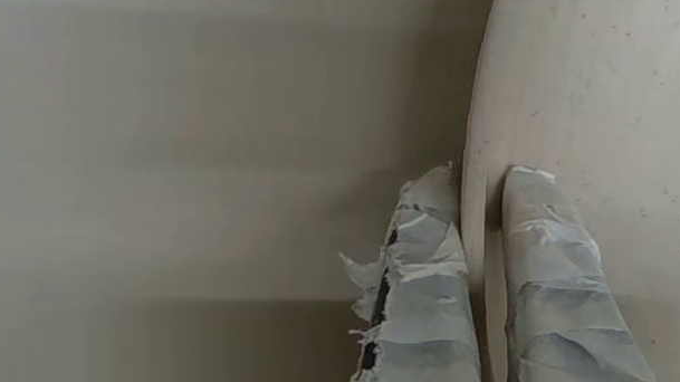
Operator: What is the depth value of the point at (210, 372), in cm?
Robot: 15.0 centimetres.
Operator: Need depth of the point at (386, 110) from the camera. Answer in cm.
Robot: 13.1 centimetres.
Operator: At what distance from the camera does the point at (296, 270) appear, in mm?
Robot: 142 millimetres.
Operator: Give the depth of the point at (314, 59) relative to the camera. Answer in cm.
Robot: 12.7 centimetres.
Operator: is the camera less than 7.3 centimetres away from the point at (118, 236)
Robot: No.
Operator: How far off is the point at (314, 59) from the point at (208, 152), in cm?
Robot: 2.5 centimetres.
